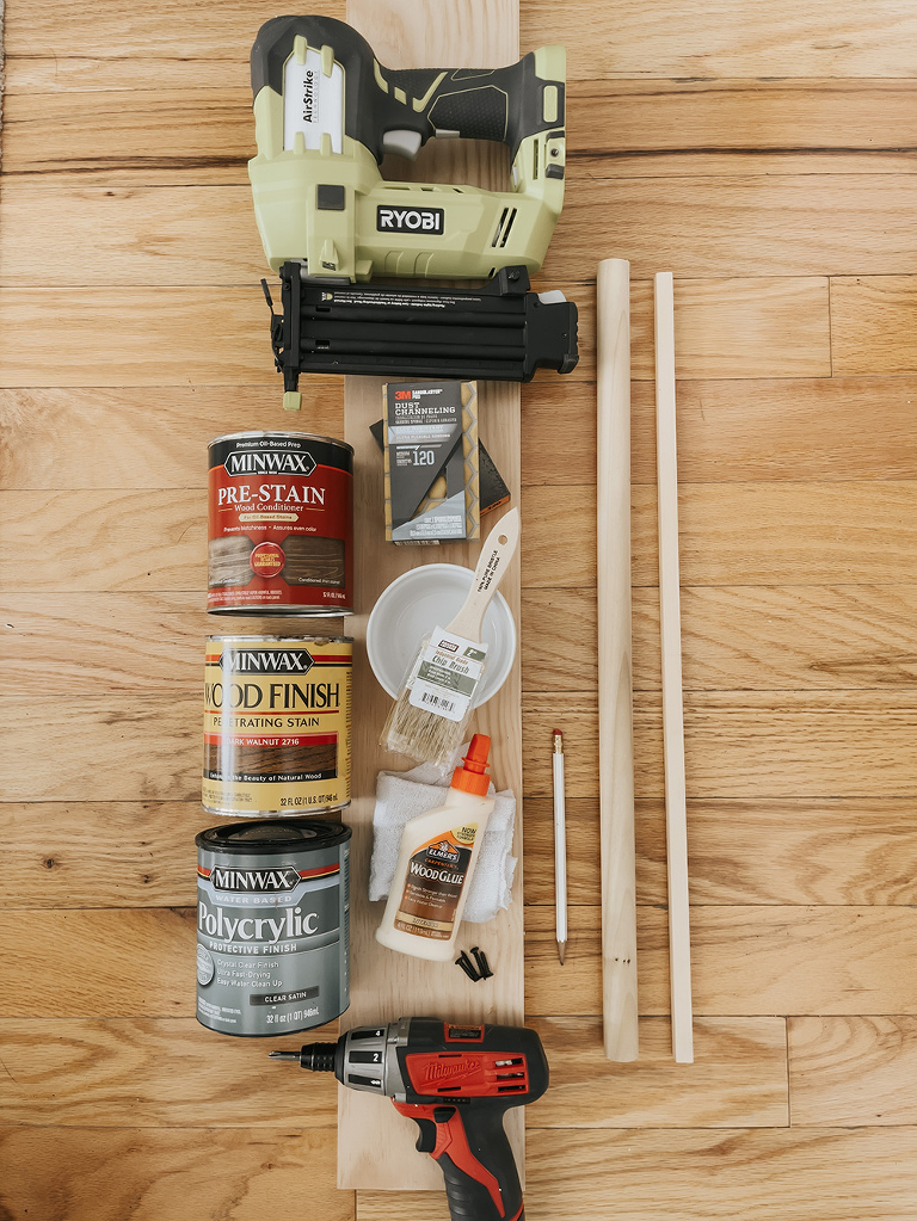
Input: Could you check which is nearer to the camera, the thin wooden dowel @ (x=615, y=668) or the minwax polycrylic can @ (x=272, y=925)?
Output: minwax polycrylic can
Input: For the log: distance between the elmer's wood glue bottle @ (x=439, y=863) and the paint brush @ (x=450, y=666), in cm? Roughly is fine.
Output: 15
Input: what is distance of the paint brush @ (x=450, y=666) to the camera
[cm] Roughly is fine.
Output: 62
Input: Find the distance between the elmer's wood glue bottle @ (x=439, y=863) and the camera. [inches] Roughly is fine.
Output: 25
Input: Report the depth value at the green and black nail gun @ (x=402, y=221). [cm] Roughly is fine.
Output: 65
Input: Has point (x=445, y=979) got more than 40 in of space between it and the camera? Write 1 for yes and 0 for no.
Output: 0
